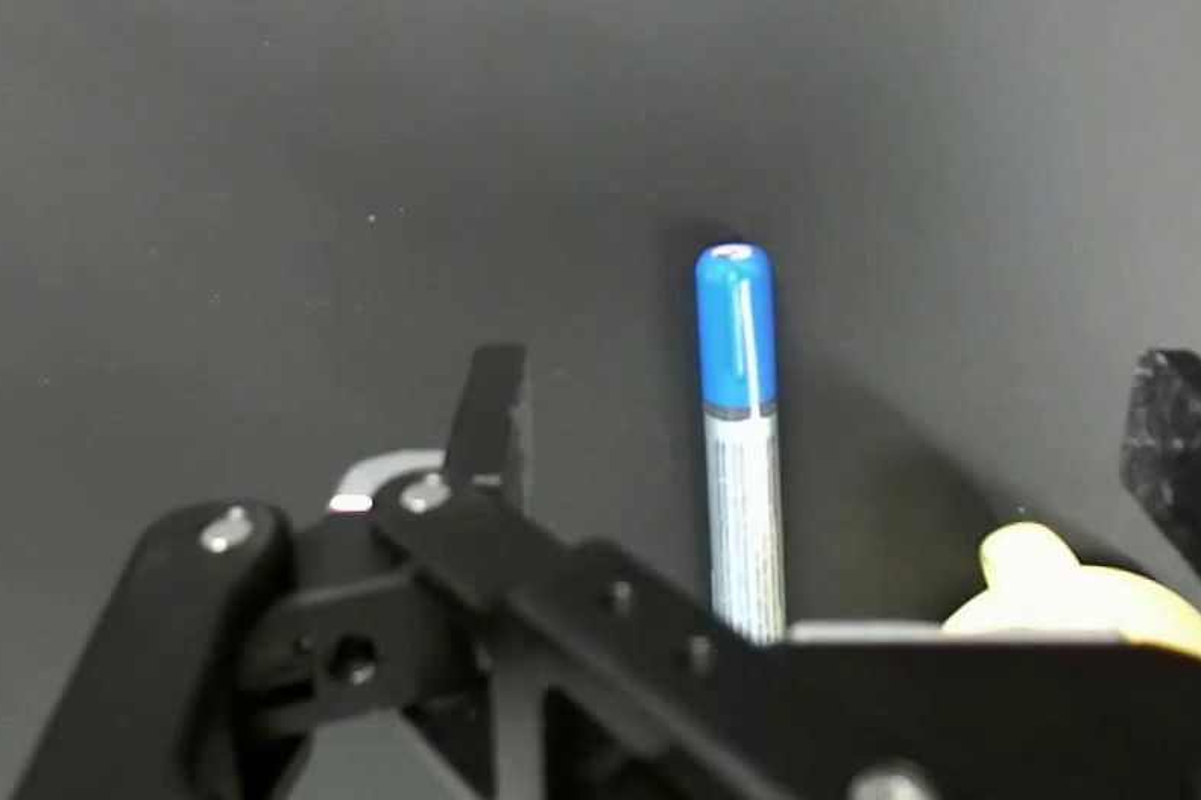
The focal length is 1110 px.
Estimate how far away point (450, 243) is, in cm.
27.1
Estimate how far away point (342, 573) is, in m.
0.112
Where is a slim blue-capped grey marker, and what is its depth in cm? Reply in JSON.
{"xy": [740, 434], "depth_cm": 27.0}
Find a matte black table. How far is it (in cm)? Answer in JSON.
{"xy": [105, 87], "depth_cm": 25.9}
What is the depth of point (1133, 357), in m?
0.279
